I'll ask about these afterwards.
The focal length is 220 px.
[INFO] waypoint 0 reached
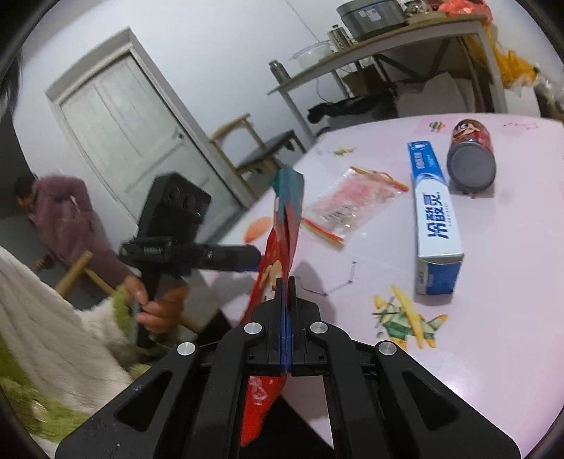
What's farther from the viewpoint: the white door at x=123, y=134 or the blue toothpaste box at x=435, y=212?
the white door
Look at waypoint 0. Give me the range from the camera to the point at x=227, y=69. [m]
1.346 m
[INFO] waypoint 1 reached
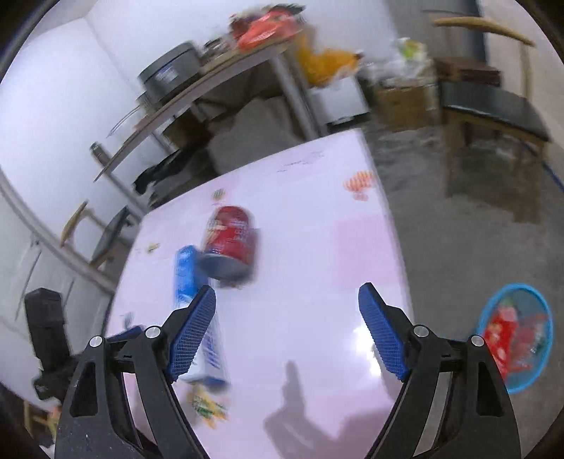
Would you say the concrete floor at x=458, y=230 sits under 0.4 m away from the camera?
no
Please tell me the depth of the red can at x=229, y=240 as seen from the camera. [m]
0.258 m
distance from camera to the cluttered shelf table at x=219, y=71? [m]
0.524 m
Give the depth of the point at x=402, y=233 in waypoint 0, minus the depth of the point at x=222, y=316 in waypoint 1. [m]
-0.038 m
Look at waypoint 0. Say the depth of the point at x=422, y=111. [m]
0.878 m
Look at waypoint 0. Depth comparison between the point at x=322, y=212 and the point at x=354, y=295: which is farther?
the point at x=322, y=212
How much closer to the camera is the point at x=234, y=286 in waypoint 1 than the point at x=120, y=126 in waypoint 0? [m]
0.908 m
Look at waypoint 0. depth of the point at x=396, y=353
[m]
0.060 m
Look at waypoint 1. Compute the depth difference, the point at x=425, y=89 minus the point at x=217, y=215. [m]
0.561 m
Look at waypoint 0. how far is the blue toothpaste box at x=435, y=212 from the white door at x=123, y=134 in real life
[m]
1.958 m
